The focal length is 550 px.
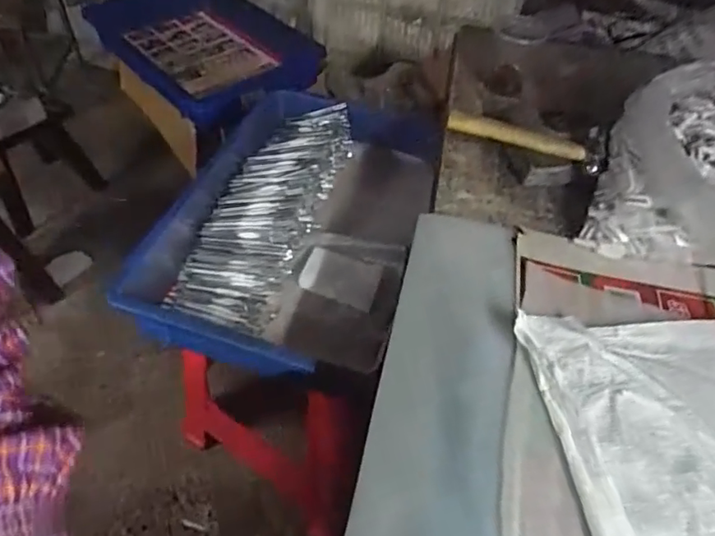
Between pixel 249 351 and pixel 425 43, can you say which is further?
pixel 425 43

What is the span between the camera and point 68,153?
4.718 ft

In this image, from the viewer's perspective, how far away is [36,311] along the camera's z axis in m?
1.112

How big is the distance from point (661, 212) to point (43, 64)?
1927mm

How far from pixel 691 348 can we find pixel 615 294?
6.9 centimetres

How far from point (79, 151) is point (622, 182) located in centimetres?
136.7

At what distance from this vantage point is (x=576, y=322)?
0.432m

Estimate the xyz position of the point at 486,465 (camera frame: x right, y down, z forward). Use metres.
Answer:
(0.084, 0.130, 0.359)

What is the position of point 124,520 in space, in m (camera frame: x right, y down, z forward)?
(-0.384, 0.416, 0.901)

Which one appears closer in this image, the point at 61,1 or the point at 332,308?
the point at 332,308

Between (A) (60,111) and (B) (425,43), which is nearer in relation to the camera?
(B) (425,43)

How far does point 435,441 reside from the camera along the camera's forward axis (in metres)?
0.368

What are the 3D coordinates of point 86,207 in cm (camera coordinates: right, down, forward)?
(-72.6, -16.2, 146.8)

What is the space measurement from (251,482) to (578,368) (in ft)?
2.289

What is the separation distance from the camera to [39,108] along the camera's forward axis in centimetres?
117.9

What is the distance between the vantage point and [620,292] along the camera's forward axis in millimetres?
464

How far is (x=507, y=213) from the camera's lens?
52.4 cm

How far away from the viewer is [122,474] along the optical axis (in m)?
0.938

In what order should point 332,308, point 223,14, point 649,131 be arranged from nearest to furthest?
point 649,131 < point 332,308 < point 223,14

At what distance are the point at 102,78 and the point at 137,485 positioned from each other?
1.382 meters

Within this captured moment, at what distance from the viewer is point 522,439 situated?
14.50 inches

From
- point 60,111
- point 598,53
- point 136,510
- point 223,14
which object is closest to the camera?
point 598,53

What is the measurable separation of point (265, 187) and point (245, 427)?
489mm
